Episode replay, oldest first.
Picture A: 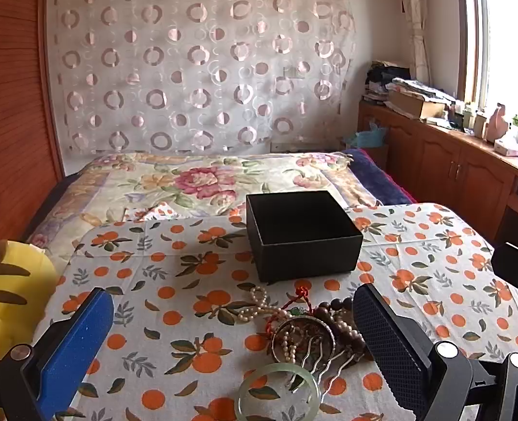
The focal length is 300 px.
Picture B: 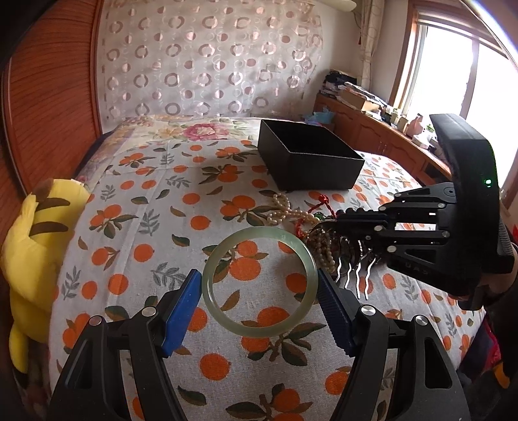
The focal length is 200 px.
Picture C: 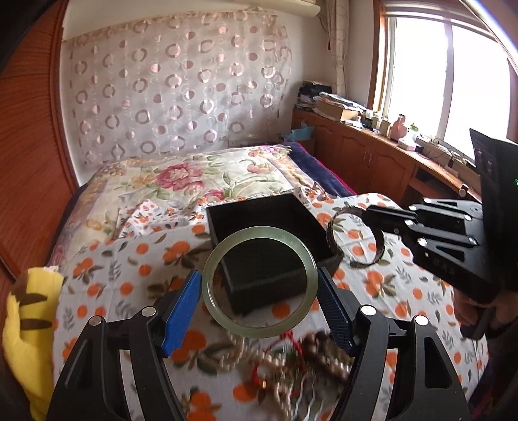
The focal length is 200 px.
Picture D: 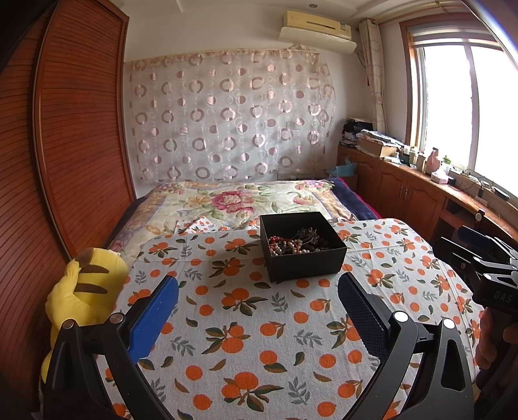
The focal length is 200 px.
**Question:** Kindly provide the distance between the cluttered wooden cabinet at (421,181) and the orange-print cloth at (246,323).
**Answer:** 153.9cm

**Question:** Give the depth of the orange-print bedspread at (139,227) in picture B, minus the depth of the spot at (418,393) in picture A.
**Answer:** 12.4cm

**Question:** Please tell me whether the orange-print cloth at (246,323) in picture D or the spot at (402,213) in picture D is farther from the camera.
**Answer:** The spot at (402,213) in picture D

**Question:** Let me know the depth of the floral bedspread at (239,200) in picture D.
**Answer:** 123.6cm

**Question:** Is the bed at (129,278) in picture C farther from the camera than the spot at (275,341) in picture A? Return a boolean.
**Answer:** False

